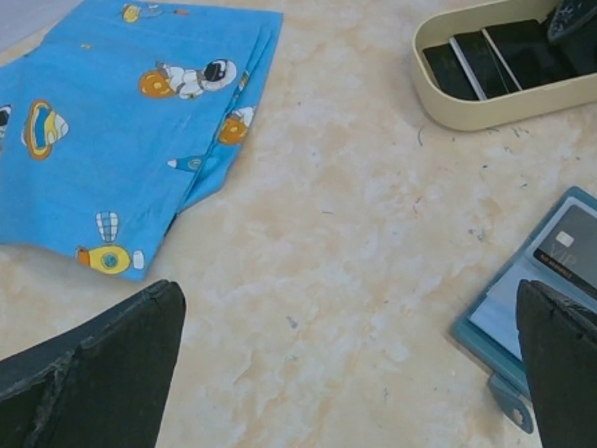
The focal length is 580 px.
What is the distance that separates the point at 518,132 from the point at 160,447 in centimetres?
36.0

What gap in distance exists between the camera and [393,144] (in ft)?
1.558

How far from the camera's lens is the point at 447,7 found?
542 mm

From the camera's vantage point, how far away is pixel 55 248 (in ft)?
1.346

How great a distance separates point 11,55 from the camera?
574 millimetres

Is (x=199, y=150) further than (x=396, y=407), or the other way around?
(x=199, y=150)

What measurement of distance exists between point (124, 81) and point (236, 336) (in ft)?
0.807

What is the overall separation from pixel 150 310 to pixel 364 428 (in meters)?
0.282

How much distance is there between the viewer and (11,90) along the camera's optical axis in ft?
1.766

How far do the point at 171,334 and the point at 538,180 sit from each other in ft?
1.244

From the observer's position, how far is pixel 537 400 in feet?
0.417

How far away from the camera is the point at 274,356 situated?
40.3 centimetres

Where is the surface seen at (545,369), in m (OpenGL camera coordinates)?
(0.054, -0.032, -0.121)

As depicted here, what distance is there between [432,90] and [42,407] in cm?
41.5

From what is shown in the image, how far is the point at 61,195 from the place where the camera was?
429 millimetres

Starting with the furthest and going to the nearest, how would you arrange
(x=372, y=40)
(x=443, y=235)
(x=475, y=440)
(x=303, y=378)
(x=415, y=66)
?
1. (x=372, y=40)
2. (x=415, y=66)
3. (x=443, y=235)
4. (x=303, y=378)
5. (x=475, y=440)

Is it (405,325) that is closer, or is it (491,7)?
(405,325)

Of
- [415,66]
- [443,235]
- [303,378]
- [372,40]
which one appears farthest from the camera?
[372,40]

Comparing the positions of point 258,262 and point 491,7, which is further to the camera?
point 491,7

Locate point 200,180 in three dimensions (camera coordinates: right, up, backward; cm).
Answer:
(-7.6, 3.5, -46.8)

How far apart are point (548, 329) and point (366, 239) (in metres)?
0.317

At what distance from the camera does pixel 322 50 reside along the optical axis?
531mm

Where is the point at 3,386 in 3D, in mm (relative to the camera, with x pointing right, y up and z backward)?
(-41, -23, -84)
